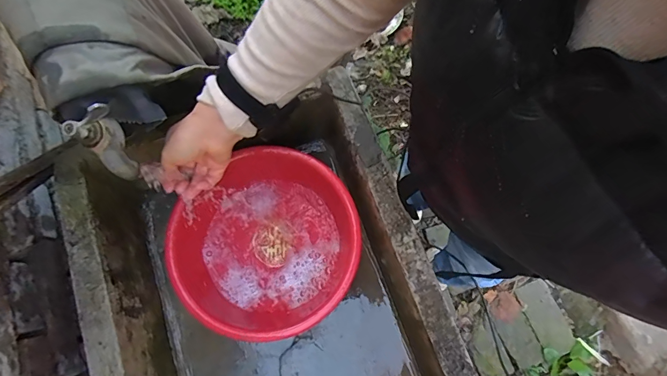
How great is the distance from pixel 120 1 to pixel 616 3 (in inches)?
16.90

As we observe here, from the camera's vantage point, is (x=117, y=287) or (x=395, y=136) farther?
(x=395, y=136)

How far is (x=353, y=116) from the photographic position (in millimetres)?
668

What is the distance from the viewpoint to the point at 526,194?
0.201m

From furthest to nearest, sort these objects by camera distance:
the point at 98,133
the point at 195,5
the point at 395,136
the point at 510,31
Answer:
the point at 195,5 > the point at 395,136 > the point at 98,133 > the point at 510,31

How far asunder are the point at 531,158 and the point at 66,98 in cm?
39.9

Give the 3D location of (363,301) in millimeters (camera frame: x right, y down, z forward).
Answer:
(62, 235, 801)

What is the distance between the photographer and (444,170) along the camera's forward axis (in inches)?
11.06

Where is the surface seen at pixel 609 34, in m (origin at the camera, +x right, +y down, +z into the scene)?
(0.119, -0.066, 0.167)

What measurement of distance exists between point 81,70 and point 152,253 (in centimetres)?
52.7

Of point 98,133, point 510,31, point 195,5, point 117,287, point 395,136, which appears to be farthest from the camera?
point 195,5

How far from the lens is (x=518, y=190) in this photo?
0.670 ft

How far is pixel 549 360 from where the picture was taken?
49.32 inches

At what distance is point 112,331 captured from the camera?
57.0 centimetres

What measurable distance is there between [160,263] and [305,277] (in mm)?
308

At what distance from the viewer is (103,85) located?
0.372m

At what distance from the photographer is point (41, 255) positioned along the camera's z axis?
67.7 cm

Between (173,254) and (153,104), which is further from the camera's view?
(173,254)

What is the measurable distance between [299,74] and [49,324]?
1.976ft

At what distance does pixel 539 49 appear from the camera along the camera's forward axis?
0.574 feet

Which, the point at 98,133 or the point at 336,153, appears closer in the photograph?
the point at 98,133

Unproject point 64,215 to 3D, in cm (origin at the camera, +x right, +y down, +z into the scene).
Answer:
(-42.5, 4.3, 61.1)

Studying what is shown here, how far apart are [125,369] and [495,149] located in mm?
599
